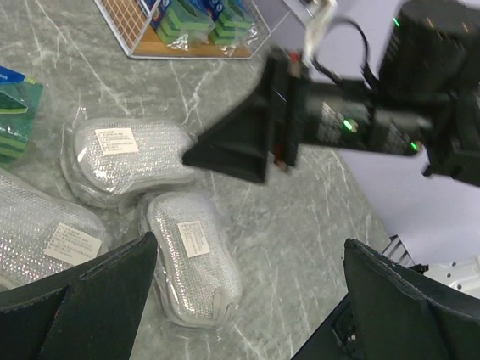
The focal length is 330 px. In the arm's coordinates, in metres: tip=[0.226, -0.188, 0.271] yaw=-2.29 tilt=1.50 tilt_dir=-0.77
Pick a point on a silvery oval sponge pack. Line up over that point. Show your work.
Silvery oval sponge pack: at (198, 276)
Going straight down, the gripper lands at: (85, 341)
Offset right in the image ≈ 0.081 m
Offset up in the image ≈ 0.072 m
Image right, in the arm's axes = (cos(yaw), sin(yaw)) = (cos(-2.29), sin(-2.29)) = (-0.659, -0.752)
Image up, in the arm's axes = (-sin(yaw), cos(yaw)) = (0.752, -0.659)
Move = offset right · image right + offset up · image up = 0.081 · (-0.659, -0.752) + 0.072 · (0.752, -0.659) = (0.001, -0.108) m
New position = tip + move = (0.226, -0.188) + (0.001, -0.108) = (0.227, -0.296) m
Distance to move = √(0.001² + (-0.108)²) = 0.108 m
Lined up before moving (within 0.02 m)? 0.108 ≥ 0.02, so no
